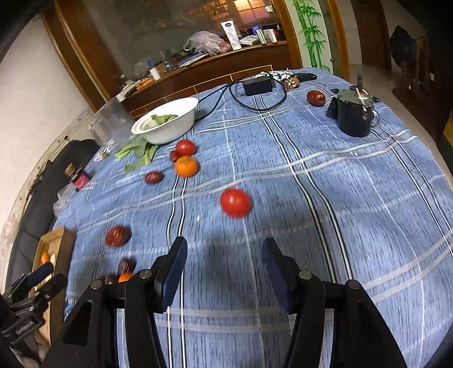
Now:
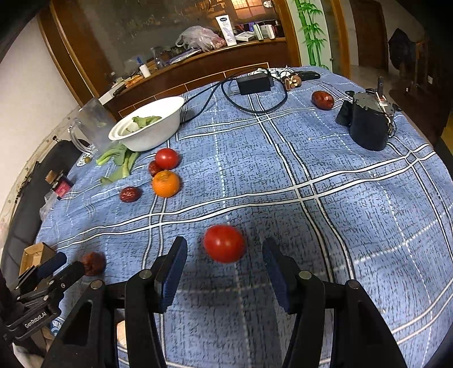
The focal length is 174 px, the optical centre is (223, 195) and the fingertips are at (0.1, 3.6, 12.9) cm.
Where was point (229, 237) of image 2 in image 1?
[239, 195]
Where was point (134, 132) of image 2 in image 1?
[155, 128]
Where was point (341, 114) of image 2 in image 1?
[330, 109]
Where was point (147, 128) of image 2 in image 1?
[165, 124]
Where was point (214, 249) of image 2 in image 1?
[228, 204]
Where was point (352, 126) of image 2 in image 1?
[338, 118]
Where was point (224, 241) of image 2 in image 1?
[236, 199]
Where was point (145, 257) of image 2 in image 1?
[169, 223]
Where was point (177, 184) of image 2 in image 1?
[196, 167]
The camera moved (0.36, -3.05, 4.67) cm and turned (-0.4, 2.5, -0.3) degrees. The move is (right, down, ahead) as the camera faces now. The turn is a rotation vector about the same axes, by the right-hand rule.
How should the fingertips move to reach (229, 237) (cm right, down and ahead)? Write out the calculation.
Same point in image 1: (239, 195)
Lens distortion: small
Without the rotation = (239, 195) rotated by (0.4, -2.5, 0.3) degrees = (231, 194)
Shift in y = 194 - 237 = -43 px
Pixels from centre = 194 - 195 = -1 px
Depth = (focal length * move down - pixels from centre * move ahead) / shift = (174 * (-3.05) - (-1) * 4.67) / (-43) = (-530.7 - (-4.67)) / (-43) = -526.03 / (-43) = 12.2 cm
Right of the camera = (x - centre x) * depth / focal length = (229 - 223) * 12.2 / 174 = 0.4 cm
Down from the camera = (y - centre y) * depth / focal length = (237 - 195) * 12.2 / 174 = 2.9 cm
Offset = (right, down, depth) - fingertips = (0.4, 2.9, 12.2) - (0.1, 3.6, 12.9) = (0.3, -0.7, -0.7) cm
Between the fingers? yes
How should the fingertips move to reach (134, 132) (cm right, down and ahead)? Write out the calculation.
Same point in image 1: (155, 128)
Lens distortion: too large to triangulate
Depth: about 22.3 cm
Right of the camera: about -13.2 cm
Down from the camera: about -9.3 cm
Offset = (right, down, depth) - fingertips = (-13.2, -9.3, 22.3) - (0.1, 3.6, 12.9) = (-13.3, -12.9, 9.4) cm
Between the fingers? no
